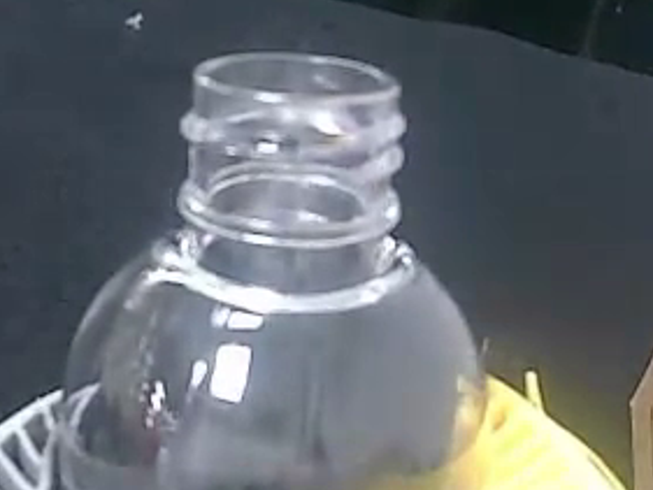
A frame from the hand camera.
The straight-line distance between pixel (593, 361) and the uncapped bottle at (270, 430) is thirty centimetres.
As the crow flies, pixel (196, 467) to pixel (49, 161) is thirty-seven centimetres.
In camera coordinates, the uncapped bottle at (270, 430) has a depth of ten centimetres.
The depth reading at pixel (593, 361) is thirty-eight centimetres.
